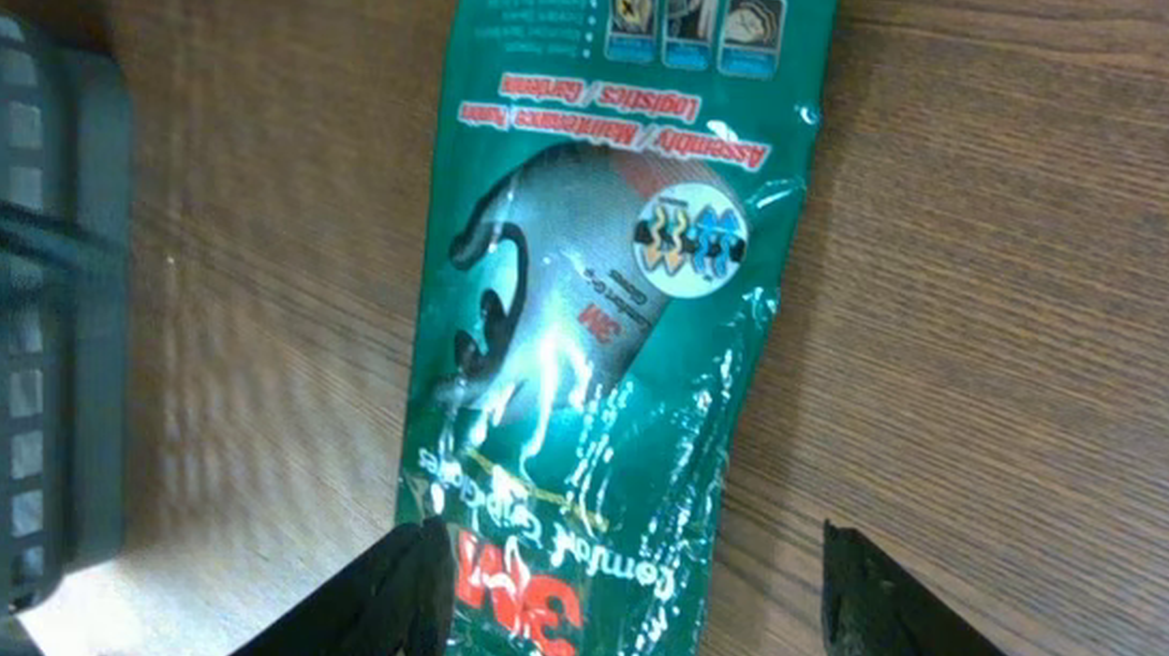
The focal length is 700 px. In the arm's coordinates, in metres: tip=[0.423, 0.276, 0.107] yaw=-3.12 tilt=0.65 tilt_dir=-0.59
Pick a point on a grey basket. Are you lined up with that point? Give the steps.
Grey basket: at (33, 95)
Where the gripper would land if lowered straight down: (841, 415)
Error right in the image ≈ -0.393 m
Error up in the image ≈ 0.125 m
Image right, in the arm's axes = (cos(yaw), sin(yaw)) = (cos(-3.12), sin(-3.12)) = (-1.000, -0.022)
Image up, in the arm's axes = (-sin(yaw), cos(yaw)) = (0.022, -1.000)
Move = error right * image right + error up * image up = -0.393 * (-1.000, -0.022) + 0.125 * (0.022, -1.000) = (0.396, -0.116) m
Target = tip + move = (0.423, 0.276) + (0.396, -0.116) = (0.819, 0.160) m
Distance to move = sqrt(0.396^2 + (-0.116)^2) = 0.413 m
Lined up (within 0.02 m)? 0.413 >= 0.02, so no
